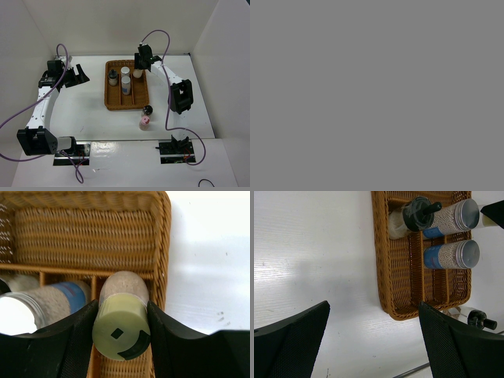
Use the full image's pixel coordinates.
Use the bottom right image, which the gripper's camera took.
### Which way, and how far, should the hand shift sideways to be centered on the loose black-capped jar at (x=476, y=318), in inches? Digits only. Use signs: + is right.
10.8

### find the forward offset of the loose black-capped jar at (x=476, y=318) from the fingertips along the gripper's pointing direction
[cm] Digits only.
11.6

